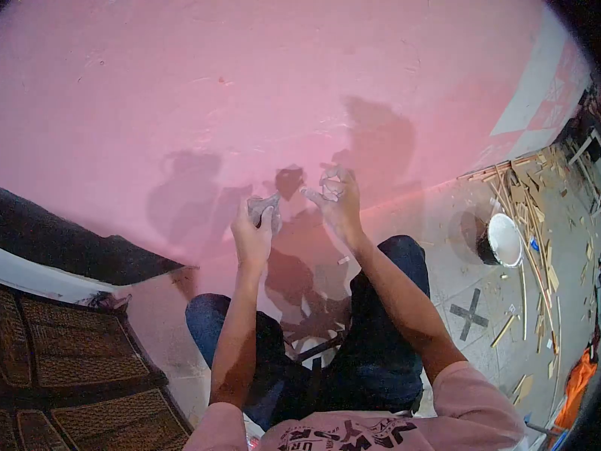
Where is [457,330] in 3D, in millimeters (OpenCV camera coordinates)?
(827, 522, 895)

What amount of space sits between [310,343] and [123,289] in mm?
1305

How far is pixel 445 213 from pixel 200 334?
1.35 metres

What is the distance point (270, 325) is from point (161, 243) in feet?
1.83

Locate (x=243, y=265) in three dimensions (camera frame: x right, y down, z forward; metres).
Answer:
(-0.108, 0.075, 0.421)

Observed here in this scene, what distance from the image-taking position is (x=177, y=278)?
1.15 m

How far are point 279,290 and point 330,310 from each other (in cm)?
27.2

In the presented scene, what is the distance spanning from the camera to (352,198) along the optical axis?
42.3cm

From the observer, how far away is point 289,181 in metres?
0.76

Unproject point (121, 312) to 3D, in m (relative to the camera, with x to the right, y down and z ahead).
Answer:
(-1.147, 0.560, 1.081)

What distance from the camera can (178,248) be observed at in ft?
3.10

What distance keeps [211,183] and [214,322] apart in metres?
0.41

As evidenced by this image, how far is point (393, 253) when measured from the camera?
488 mm

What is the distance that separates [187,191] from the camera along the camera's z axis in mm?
639

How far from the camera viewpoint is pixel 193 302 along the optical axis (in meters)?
0.48

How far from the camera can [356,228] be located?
16.50 inches

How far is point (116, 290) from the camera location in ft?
3.87
